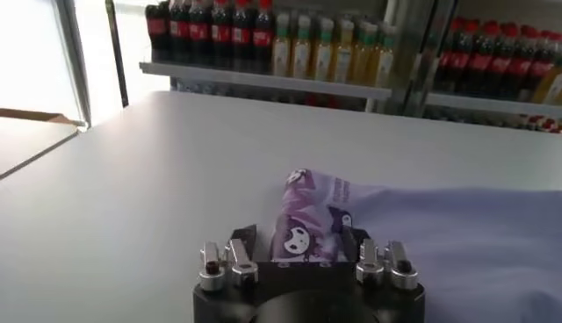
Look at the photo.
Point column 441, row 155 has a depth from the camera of 41.3 centimetres.
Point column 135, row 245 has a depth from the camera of 21.3 centimetres.
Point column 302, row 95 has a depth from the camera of 123.8 centimetres.
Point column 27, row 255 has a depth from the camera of 19.3 centimetres.
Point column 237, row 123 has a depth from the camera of 42.8 centimetres.
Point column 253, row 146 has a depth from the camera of 37.3 centimetres.
